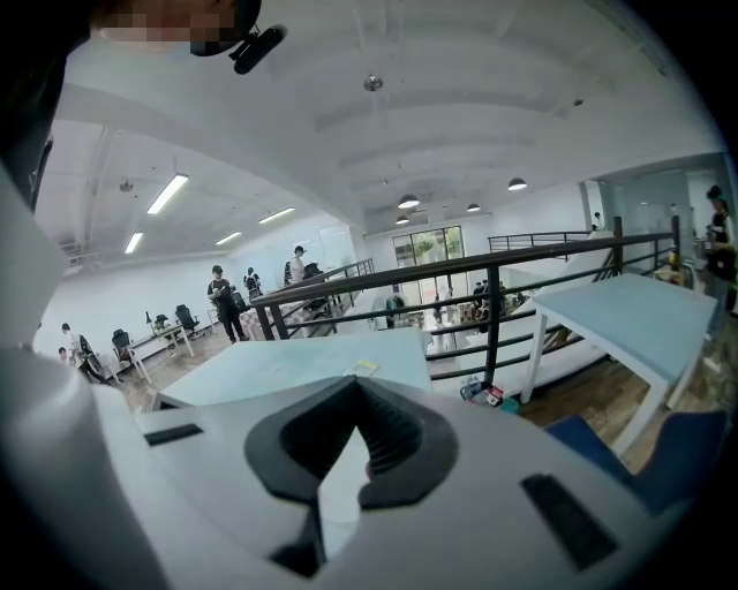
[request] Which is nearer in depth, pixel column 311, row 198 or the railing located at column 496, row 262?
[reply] the railing located at column 496, row 262
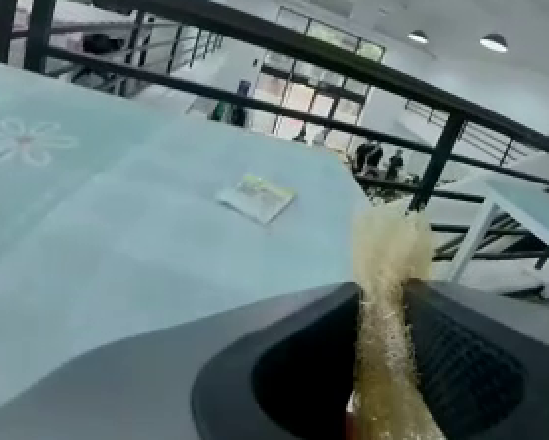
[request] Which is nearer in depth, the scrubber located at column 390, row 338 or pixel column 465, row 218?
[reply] the scrubber located at column 390, row 338
